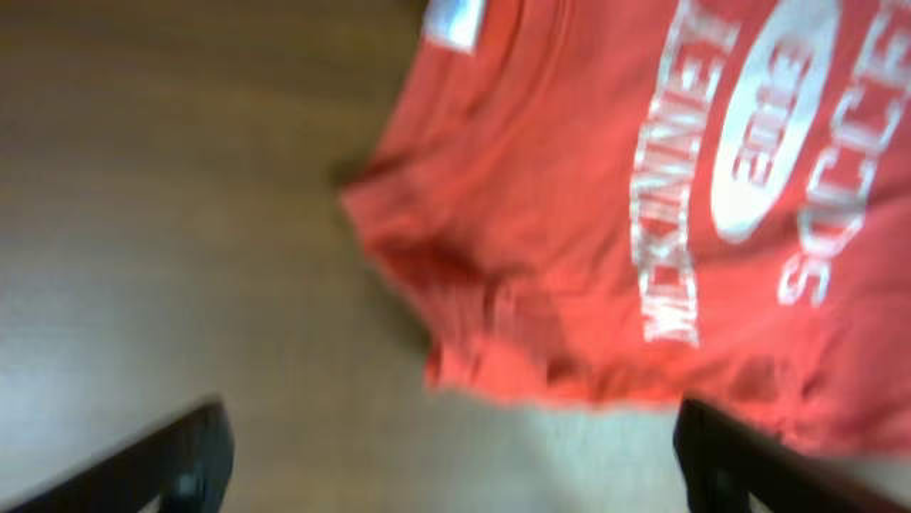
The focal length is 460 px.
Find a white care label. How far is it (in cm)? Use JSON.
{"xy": [450, 36], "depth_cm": 22.0}
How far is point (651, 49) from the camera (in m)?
0.243
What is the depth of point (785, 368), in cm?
33.0
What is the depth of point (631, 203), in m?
0.268
